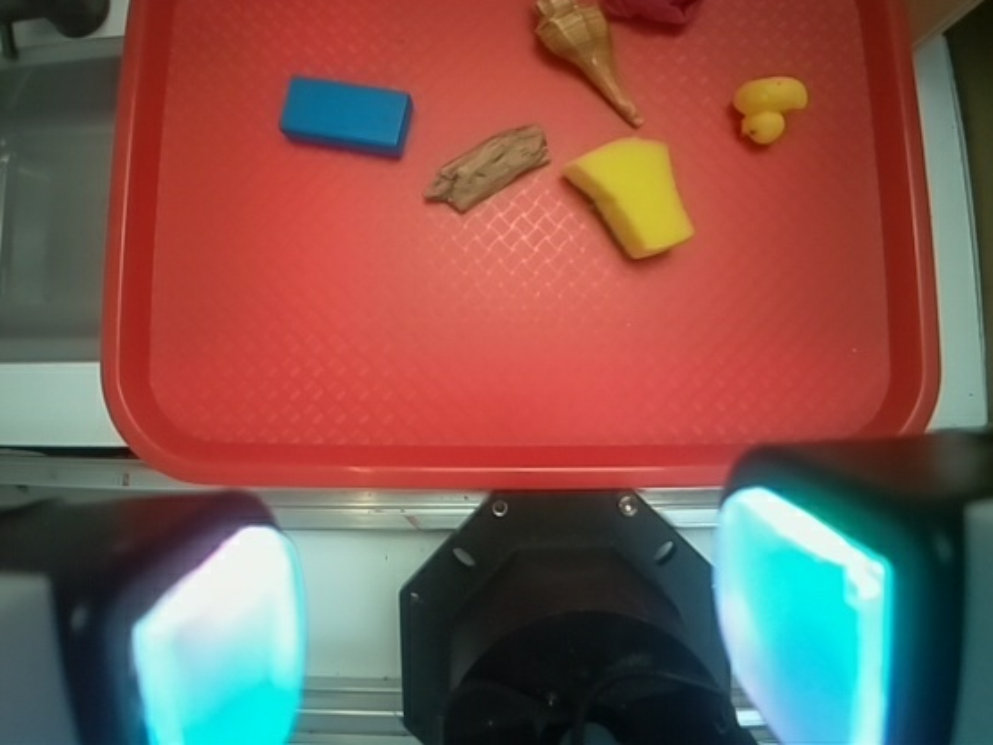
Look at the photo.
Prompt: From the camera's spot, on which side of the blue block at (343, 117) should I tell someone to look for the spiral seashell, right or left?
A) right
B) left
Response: A

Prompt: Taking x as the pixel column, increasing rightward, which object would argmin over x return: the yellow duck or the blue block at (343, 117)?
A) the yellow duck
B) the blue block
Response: B

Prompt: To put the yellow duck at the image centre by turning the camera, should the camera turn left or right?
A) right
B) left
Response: A

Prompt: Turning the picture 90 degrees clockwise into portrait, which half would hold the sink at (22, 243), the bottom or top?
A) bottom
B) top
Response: B

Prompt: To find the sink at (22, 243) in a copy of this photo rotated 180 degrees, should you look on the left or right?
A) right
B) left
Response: A

